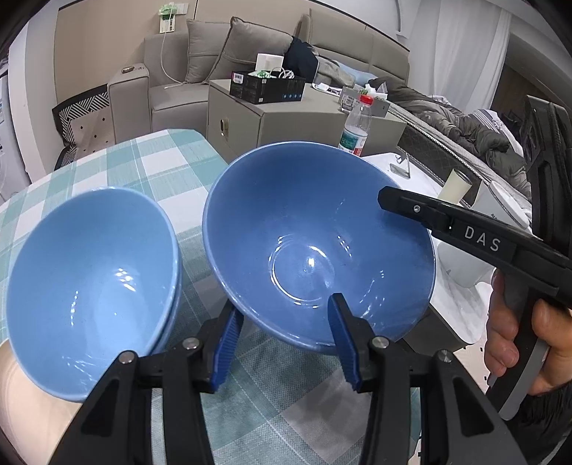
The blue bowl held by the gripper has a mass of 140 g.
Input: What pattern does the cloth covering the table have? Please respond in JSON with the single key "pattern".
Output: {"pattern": "checked"}
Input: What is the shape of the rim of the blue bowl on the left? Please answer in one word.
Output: Round
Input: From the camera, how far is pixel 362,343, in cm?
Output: 7.8 cm
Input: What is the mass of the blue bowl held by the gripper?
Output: 140 g
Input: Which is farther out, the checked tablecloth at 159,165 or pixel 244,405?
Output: The checked tablecloth at 159,165
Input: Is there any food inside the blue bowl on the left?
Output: No, it is empty.
